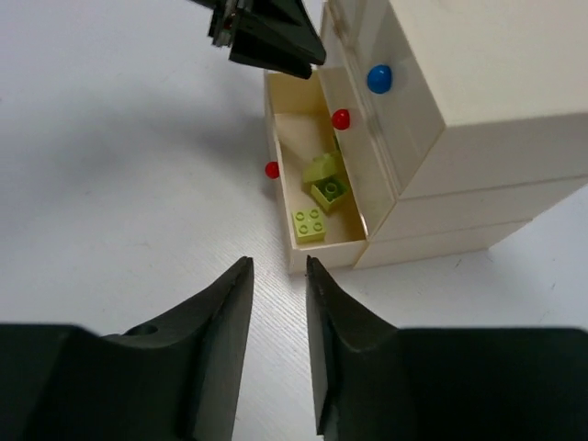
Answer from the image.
Question: With the gripper heading straight on, would it pass within 0.042m of the blue knob at (380, 78)? Answer yes or no.
Answer: No

Question: Does a 0.13m forward stroke of the gripper carry the fingertips past the red knob at (340, 118)? Answer yes or no.
Answer: No

Question: Determine whether the gripper fingers lie to the left or right of the red knob at (340, 118) in image coordinates.
Answer: Left

